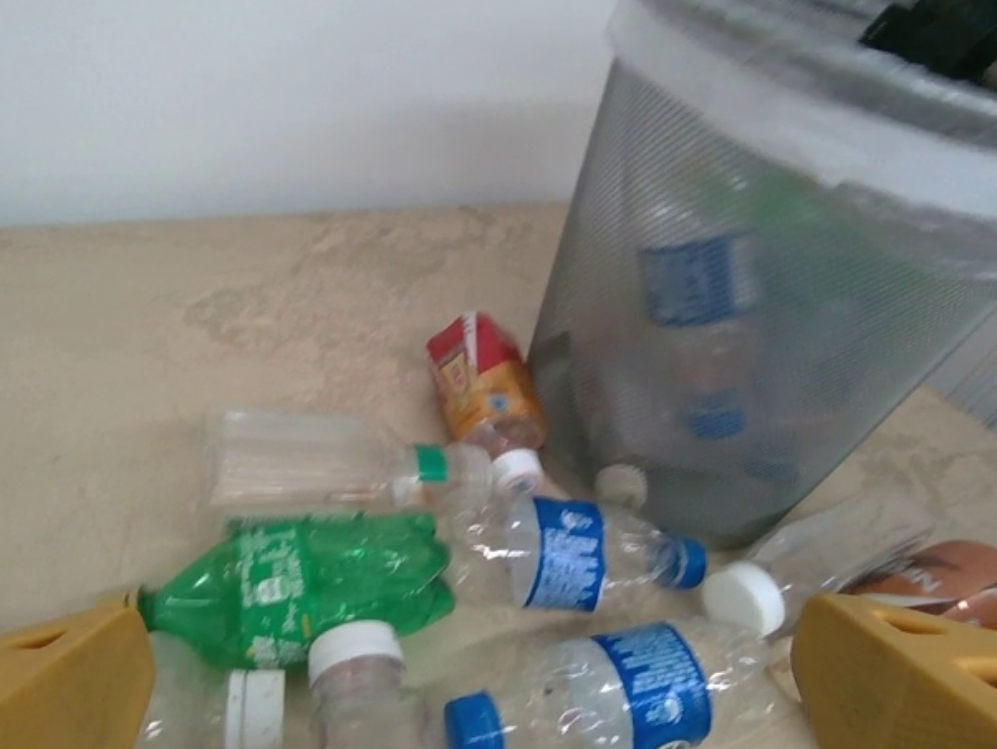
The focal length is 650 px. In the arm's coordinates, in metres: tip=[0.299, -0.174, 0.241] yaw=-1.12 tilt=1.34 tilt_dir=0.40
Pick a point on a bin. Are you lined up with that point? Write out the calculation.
Bin: at (865, 216)
Going straight down, the gripper lands: below the image
Gap right in the image: about 0.157 m
Gap up in the image: about 0.187 m
Image right, in the arm's axes = (cos(yaw), sin(yaw)) = (cos(-1.12), sin(-1.12)) = (0.436, -0.900)
Image up, in the arm's axes = (-sin(yaw), cos(yaw)) = (0.900, 0.436)
Move = gap right * image right + gap up * image up = 0.157 * (0.436, -0.900) + 0.187 * (0.900, 0.436) = (0.237, -0.060) m
New position = tip + move = (0.299, -0.174) + (0.237, -0.060) = (0.536, -0.234) m
Length of the move = sqrt(0.237^2 + (-0.060)^2) = 0.244 m
Lined up (within 0.02 m)? 0.244 >= 0.02, so no
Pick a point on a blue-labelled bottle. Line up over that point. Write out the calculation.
Blue-labelled bottle: at (696, 279)
Going straight down, the gripper lands: below the image
Gap right in the image: about 0.123 m
Gap up in the image: about 0.222 m
Image right, in the arm's axes = (cos(yaw), sin(yaw)) = (cos(-1.12), sin(-1.12)) = (0.436, -0.900)
Image up, in the arm's axes = (-sin(yaw), cos(yaw)) = (0.900, 0.436)
Move = gap right * image right + gap up * image up = 0.123 * (0.436, -0.900) + 0.222 * (0.900, 0.436) = (0.253, -0.014) m
New position = tip + move = (0.299, -0.174) + (0.253, -0.014) = (0.552, -0.188) m
Length of the move = sqrt(0.253^2 + (-0.014)^2) = 0.253 m
Lined up already (within 0.02 m)? 0.253 >= 0.02, so no
